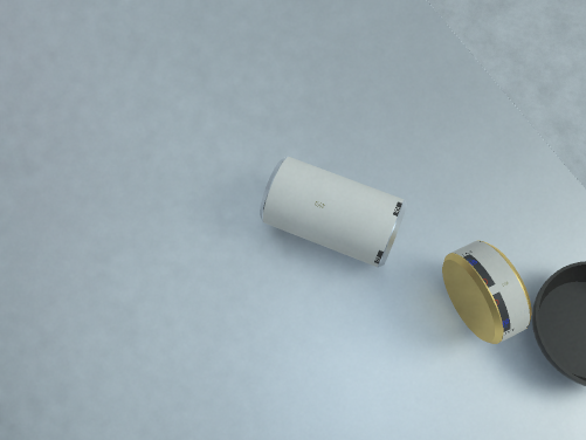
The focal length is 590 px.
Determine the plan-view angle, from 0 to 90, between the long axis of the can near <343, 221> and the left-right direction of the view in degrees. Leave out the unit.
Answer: 23
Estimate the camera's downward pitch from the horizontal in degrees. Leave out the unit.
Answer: 69
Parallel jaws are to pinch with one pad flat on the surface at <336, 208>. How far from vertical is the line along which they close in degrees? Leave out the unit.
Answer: 16
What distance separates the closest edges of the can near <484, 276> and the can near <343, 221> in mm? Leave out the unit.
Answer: 47
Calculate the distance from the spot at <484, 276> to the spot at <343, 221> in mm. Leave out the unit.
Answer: 125
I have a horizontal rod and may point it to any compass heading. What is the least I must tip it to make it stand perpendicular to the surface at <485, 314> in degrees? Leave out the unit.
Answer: 1
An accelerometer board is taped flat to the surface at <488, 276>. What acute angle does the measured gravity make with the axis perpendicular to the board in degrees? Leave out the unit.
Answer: 8
